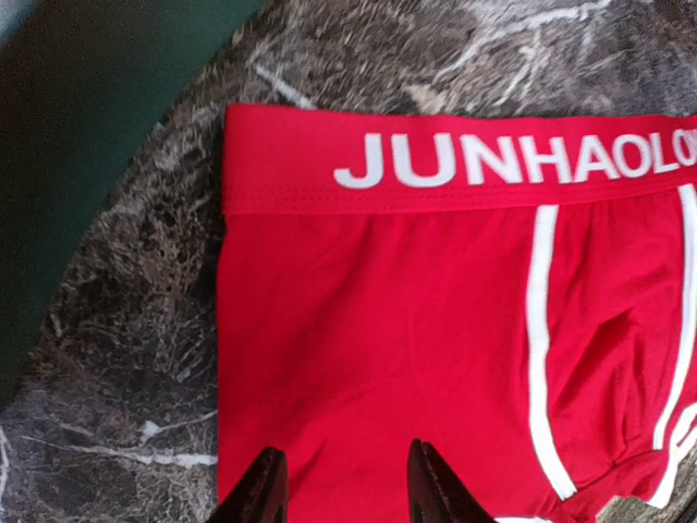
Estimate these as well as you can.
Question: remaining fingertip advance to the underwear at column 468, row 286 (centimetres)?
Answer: 4.8 centimetres forward.

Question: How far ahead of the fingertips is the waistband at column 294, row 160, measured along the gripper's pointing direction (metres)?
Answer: Still 0.056 metres.

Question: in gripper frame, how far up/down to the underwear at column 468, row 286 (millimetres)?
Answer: You'd move 29 millimetres up.

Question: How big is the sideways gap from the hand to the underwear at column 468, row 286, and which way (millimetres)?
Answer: Around 42 millimetres to the right.

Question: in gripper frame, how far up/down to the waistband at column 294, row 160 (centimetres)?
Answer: Move 7.0 centimetres up.

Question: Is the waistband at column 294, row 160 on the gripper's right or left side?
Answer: That's left.

